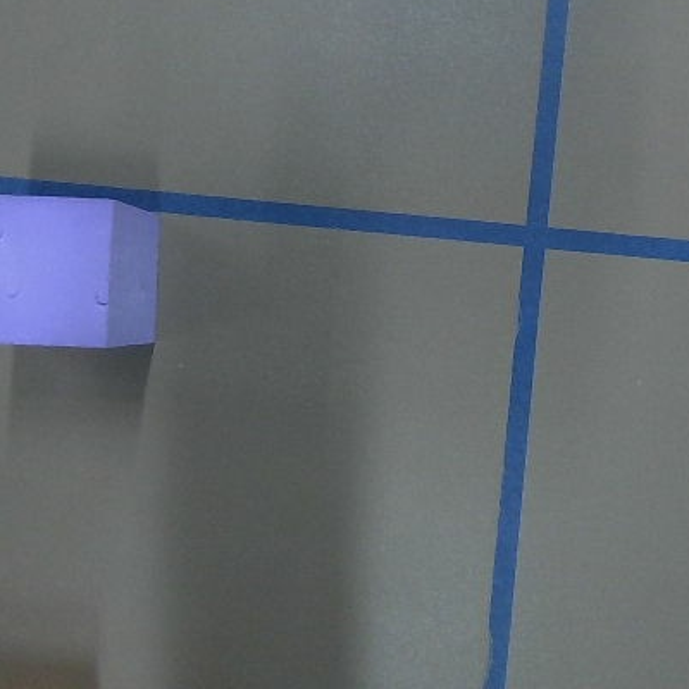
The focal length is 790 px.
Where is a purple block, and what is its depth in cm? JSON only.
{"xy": [61, 271], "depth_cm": 32.0}
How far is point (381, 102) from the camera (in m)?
0.381
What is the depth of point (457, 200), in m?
0.378
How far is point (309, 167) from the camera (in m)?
0.380
